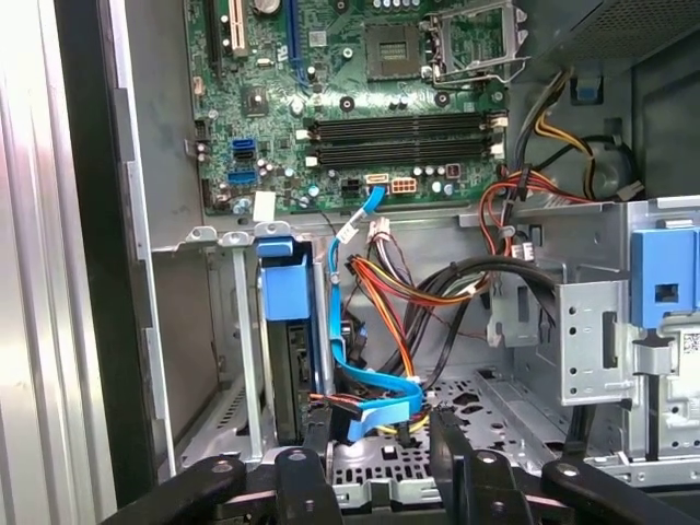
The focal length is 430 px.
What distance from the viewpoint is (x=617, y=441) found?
226 millimetres

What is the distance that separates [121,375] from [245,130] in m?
0.219

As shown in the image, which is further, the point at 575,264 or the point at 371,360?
the point at 371,360

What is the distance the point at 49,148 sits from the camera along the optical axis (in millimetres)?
364

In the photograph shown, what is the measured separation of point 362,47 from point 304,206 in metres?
0.134

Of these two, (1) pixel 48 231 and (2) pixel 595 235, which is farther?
(1) pixel 48 231

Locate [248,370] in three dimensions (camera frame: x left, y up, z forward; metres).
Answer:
(0.051, -0.052, 0.220)

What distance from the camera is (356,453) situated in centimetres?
24.5

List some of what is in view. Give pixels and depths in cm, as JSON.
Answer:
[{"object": "metal cage", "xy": [591, 329], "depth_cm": 21.2}, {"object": "disk", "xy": [287, 350], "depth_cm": 22.2}]

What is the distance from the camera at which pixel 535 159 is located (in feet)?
1.177

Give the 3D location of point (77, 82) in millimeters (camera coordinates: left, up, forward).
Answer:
(120, 81, 188)

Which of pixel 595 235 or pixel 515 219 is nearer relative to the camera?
pixel 595 235

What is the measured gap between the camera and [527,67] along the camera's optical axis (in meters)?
0.323

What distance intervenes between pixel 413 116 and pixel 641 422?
0.254 metres

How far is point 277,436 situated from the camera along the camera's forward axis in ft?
0.741

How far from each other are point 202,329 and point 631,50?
37.5cm

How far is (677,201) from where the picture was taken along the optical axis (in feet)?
0.659

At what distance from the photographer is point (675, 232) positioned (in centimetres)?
19.8
